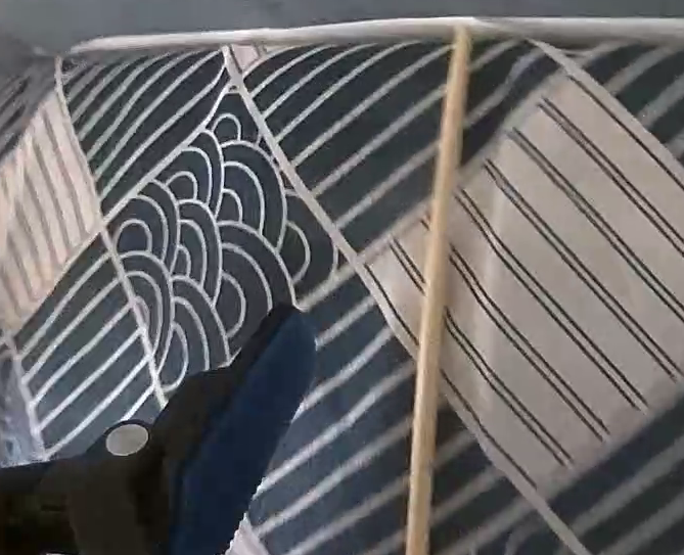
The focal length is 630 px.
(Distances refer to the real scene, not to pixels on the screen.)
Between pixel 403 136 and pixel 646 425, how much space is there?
0.09m

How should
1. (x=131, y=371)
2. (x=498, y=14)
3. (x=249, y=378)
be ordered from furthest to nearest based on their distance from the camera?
(x=131, y=371), (x=498, y=14), (x=249, y=378)

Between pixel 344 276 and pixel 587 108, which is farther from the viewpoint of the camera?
pixel 344 276

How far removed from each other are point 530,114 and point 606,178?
25 mm

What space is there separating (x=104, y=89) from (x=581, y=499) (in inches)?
8.39

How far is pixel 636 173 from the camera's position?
131mm

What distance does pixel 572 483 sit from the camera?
0.13 m

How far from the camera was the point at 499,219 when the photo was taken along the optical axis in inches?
5.75

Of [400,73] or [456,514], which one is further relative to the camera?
[400,73]

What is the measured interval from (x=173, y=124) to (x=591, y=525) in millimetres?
172

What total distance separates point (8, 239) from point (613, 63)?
0.24 meters

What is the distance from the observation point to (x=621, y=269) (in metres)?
0.13

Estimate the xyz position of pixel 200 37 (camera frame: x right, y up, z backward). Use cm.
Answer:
(-5.2, 7.8, -20.2)

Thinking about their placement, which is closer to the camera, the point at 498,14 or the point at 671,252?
the point at 671,252

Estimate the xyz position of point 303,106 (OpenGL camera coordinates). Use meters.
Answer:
(-0.012, 0.048, -0.179)

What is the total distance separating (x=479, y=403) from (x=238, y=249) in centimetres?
8.1

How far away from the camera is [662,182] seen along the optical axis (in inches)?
5.03

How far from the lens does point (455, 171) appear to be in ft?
0.50

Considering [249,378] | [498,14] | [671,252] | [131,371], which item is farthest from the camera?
[131,371]

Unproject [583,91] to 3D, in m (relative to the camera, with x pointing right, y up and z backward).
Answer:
(0.058, 0.045, -0.139)

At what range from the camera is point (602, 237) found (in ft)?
0.44

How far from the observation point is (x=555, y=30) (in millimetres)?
141

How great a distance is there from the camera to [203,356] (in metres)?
0.18
